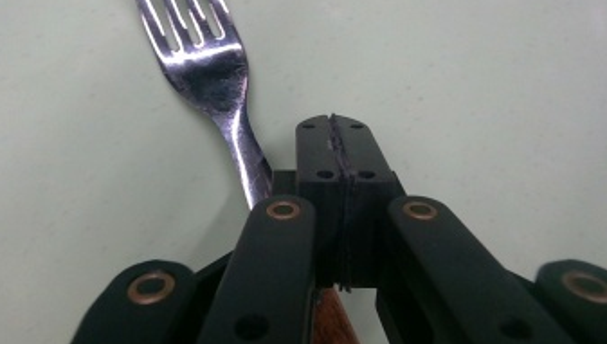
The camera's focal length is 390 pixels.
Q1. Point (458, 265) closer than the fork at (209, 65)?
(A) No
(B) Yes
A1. (B)

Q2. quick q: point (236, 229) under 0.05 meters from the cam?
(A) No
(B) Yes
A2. (A)

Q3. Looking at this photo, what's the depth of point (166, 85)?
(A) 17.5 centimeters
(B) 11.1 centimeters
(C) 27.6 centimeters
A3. (B)

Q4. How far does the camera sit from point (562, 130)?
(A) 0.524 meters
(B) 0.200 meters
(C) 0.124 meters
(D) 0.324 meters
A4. (C)

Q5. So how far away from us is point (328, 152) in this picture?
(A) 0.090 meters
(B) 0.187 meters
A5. (A)

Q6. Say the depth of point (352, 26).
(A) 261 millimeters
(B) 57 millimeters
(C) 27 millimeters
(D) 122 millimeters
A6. (D)

